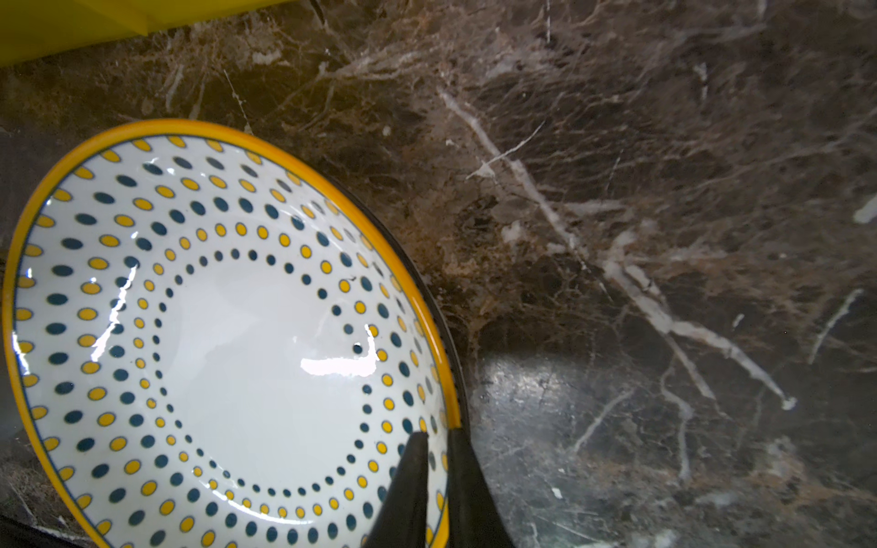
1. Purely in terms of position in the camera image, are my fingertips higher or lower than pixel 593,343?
lower
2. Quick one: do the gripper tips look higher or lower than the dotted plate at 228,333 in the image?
lower
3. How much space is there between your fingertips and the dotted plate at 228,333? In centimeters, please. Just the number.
11.2
